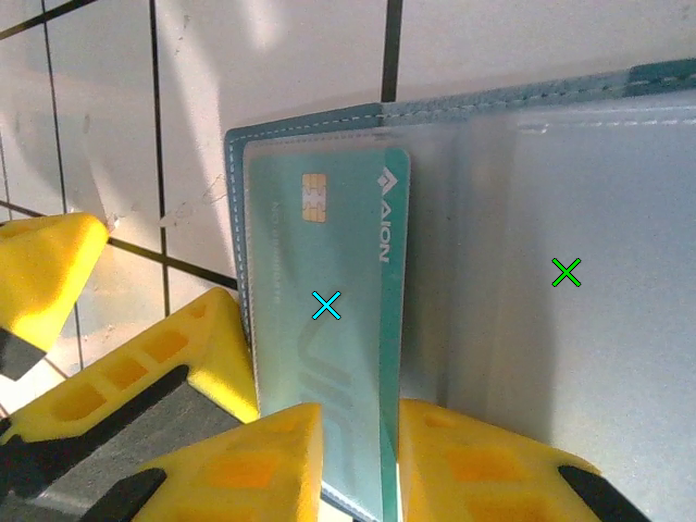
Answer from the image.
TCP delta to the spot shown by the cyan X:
left: 0.3 inches; up: 0.9 inches; forward: 0.5 inches
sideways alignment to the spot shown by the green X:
right: 1.4 inches
